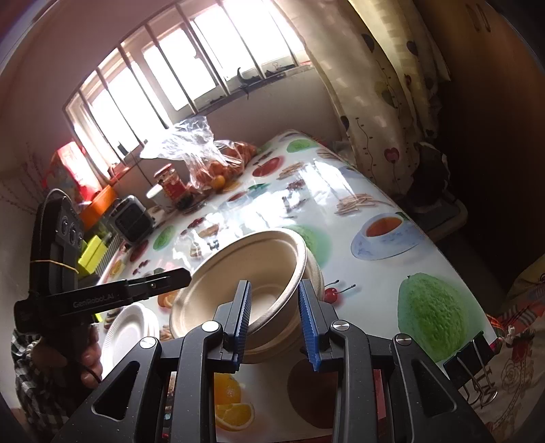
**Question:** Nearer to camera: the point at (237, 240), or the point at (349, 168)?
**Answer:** Should be the point at (237, 240).

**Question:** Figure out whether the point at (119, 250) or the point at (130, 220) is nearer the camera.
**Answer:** Going with the point at (130, 220).

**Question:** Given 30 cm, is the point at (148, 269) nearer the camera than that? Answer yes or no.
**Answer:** no

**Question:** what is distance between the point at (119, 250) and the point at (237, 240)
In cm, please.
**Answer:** My estimate is 68.0 cm.

